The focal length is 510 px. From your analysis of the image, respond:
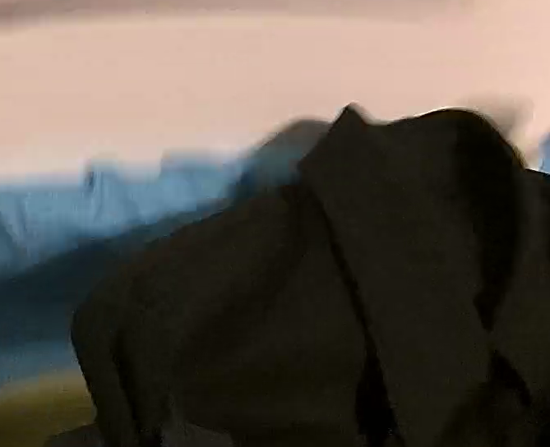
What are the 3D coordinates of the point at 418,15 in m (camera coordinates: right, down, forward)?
(0.081, -0.108, 0.248)

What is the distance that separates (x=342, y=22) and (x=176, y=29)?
83 mm

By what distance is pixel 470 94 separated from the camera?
1.019 ft

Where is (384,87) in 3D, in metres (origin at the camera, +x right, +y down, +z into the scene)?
(0.064, -0.075, 0.274)

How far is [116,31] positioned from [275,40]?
7.4 centimetres

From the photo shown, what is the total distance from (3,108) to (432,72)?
0.756 feet

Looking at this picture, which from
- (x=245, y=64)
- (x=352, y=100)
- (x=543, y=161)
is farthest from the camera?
(x=543, y=161)

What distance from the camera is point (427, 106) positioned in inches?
11.86

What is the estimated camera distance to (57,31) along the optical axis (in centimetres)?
17.4

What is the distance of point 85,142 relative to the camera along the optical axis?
8.46 inches

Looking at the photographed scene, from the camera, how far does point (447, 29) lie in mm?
264

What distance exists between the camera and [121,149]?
22.7cm

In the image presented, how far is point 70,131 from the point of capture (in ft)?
0.680

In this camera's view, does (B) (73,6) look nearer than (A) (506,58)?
Yes

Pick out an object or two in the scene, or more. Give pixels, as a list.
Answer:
- large black garment [419,324]

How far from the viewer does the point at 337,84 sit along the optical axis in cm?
25.8

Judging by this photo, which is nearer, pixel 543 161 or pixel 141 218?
pixel 141 218

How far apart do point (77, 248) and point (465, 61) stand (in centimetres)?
24.8
